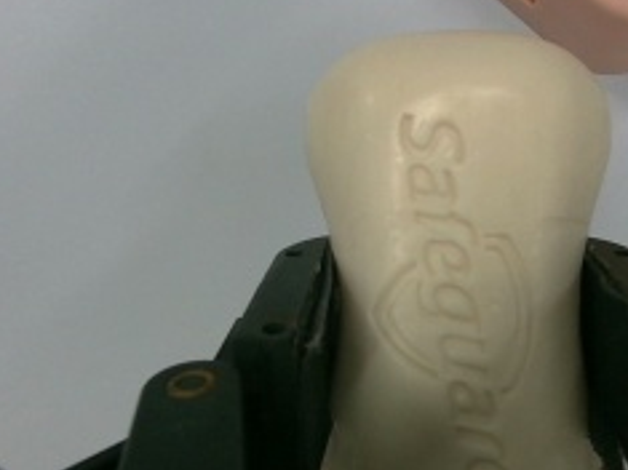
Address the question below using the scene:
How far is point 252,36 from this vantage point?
192mm

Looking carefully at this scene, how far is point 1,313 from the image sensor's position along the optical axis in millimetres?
198

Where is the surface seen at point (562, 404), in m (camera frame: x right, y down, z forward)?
(0.036, 0.025, 0.080)

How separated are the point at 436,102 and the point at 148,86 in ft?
0.45

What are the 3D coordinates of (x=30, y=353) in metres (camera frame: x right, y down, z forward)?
(-0.087, 0.037, 0.195)

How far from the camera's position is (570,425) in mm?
80

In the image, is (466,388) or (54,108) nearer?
(466,388)

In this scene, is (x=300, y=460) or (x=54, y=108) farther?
(x=54, y=108)

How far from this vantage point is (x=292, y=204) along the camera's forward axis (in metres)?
0.18

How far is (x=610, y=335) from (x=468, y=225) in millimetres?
25

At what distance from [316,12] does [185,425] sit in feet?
0.51

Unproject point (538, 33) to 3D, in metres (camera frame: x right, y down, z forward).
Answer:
(0.070, -0.064, 0.174)

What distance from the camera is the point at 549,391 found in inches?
3.11

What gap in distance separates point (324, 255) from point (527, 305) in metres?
0.03

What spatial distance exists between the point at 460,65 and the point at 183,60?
13.2 centimetres

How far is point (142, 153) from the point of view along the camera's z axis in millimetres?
195

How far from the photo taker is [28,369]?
195mm

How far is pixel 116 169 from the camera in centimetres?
19.6

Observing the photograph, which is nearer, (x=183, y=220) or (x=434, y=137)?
(x=434, y=137)

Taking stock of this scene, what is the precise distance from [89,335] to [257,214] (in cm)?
6.4

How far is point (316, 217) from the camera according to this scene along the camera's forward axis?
183 millimetres
